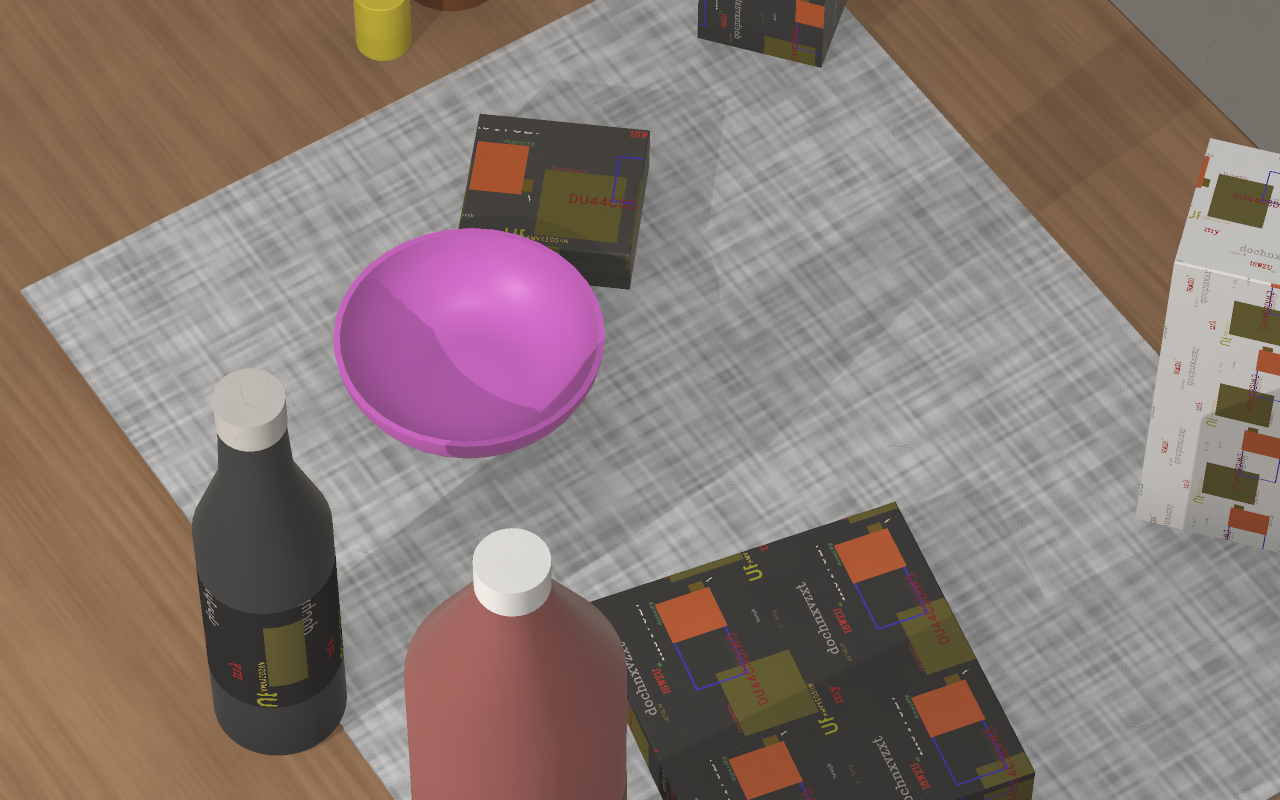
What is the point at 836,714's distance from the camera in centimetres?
216.2

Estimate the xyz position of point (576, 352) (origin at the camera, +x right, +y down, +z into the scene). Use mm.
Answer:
(-30, -22, 2290)

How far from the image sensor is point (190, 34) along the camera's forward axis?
95.48 inches

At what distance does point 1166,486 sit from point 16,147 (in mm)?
588

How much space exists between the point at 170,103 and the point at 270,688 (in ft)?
1.267

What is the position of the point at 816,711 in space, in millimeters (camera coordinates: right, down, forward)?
(78, 138, 2162)

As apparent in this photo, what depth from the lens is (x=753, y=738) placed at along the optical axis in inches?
84.81

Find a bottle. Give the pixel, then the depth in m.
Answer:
[267,579], 2.066 m

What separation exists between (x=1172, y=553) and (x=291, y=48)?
1.686 ft

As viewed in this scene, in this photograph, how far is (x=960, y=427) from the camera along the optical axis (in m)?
2.285

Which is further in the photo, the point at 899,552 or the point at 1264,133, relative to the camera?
the point at 1264,133

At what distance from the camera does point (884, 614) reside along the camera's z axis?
2192 mm

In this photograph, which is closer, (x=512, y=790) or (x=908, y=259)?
(x=512, y=790)

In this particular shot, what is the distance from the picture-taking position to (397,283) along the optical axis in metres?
2.304

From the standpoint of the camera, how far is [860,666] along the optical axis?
2176 millimetres

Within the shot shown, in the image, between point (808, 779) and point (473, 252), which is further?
point (473, 252)

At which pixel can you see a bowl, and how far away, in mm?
[469,342], 2308 mm

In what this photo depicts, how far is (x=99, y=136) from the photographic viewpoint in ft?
7.832

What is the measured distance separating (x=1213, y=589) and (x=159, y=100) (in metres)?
0.574
